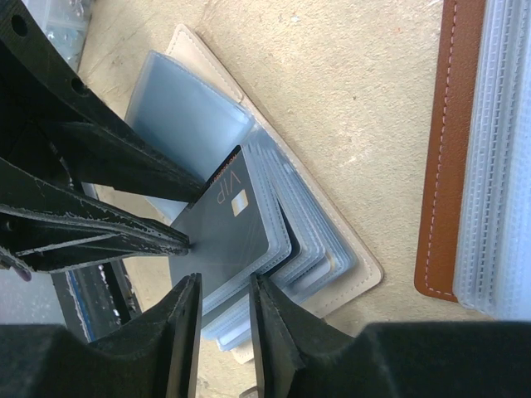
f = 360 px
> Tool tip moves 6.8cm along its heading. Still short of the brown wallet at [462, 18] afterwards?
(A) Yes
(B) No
B
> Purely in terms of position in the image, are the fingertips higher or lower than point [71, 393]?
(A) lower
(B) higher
B
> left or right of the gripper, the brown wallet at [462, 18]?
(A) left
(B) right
B
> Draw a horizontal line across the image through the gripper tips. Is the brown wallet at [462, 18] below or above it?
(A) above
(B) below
A
